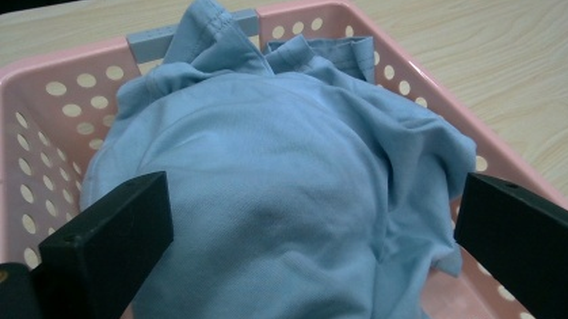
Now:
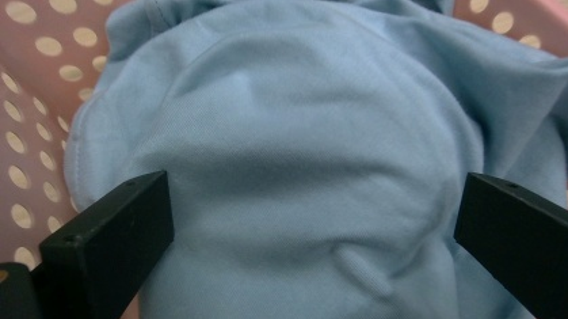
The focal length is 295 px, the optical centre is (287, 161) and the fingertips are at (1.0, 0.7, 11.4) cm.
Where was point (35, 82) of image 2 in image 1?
[59, 136]
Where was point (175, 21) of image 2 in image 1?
[168, 91]
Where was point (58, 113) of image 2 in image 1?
[74, 159]
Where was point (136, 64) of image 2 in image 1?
[138, 122]
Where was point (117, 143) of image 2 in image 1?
[118, 180]
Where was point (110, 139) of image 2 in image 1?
[114, 177]
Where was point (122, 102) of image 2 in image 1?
[125, 151]
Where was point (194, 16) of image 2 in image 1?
[181, 89]
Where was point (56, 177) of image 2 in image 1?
[73, 208]
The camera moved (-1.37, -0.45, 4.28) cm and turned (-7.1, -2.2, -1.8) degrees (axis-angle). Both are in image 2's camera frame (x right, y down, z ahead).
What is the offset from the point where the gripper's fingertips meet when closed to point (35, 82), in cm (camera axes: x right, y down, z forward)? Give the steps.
In image 1: (59, 136)
Lens distortion: small
Corrected for the turn = (59, 136) rotated by (7.1, 2.2, 1.8) degrees = (74, 93)
Shift in x = 74 - 35 = 39 px
Pixels from centre = 74 - 287 = -213 px
Depth = (focal length * move right - pixels from centre * move ahead) / shift = (295 * (-1.37) - (-213) * 4.28) / 39 = (-404.15 - (-911.64)) / 39 = 507.49 / 39 = 13.0 cm
Right of the camera = (x - centre x) * depth / focal length = (35 - 287) * 13.0 / 295 = -11.1 cm
Down from the camera = (y - centre y) * depth / focal length = (82 - 161) * 13.0 / 295 = -3.5 cm
From the fingertips = (right, down, depth) - fingertips = (-11.1, -3.5, 13.0) - (1.0, 0.7, 11.4) = (-12.1, -4.2, 1.6) cm
Between the fingers? no
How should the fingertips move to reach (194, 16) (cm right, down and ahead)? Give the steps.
In image 1: (181, 89)
Lens distortion: small
Corrected for the turn = (181, 89) rotated by (7.1, 2.2, 1.8) degrees = (193, 47)
Shift in y = 47 - 16 = 31 px
Pixels from centre = 47 - 161 = -114 px
Depth = (focal length * move down - pixels from centre * move ahead) / shift = (295 * (-0.45) - (-114) * 4.28) / 31 = (-132.75 - (-487.92)) / 31 = 355.17 / 31 = 11.5 cm
Right of the camera = (x - centre x) * depth / focal length = (194 - 287) * 11.5 / 295 = -3.6 cm
Down from the camera = (y - centre y) * depth / focal length = (16 - 161) * 11.5 / 295 = -5.7 cm
From the fingertips = (right, down, depth) - fingertips = (-3.6, -5.7, 11.5) - (1.0, 0.7, 11.4) = (-4.6, -6.4, 0.1) cm
Between the fingers? no
